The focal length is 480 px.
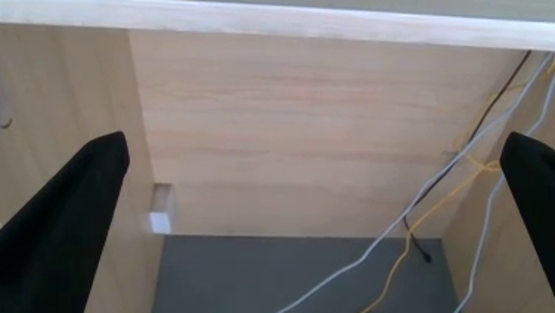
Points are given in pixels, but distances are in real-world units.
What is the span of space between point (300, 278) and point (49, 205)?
1114 mm

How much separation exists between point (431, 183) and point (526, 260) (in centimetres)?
27.0

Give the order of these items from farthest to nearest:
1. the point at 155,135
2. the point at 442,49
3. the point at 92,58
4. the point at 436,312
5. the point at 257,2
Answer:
the point at 436,312
the point at 155,135
the point at 442,49
the point at 92,58
the point at 257,2

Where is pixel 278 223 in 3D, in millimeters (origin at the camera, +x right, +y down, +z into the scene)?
(0, 170, 1216)

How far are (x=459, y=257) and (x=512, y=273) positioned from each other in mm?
217

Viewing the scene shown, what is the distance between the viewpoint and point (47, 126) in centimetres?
51.1

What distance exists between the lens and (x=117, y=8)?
0.802ft

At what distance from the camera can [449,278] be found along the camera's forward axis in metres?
1.203

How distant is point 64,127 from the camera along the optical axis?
550 mm

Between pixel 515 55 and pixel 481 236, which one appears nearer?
pixel 515 55

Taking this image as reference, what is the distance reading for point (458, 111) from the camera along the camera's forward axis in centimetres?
96.1

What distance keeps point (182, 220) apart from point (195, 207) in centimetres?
6.2

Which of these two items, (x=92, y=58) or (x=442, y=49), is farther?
(x=442, y=49)

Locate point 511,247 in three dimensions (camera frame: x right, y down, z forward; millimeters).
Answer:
(462, 181, 960)

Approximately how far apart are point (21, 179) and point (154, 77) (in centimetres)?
44.3

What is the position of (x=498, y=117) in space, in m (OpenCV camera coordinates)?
(0.435, -0.076, 0.964)

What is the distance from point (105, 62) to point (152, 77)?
0.593ft

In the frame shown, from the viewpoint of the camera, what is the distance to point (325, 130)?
38.85 inches

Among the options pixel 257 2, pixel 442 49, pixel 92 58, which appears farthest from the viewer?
pixel 442 49

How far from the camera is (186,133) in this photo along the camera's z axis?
3.215 ft

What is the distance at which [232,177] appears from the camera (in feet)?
3.561

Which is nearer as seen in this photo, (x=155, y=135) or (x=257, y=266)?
(x=155, y=135)

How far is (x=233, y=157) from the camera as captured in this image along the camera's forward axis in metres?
1.037
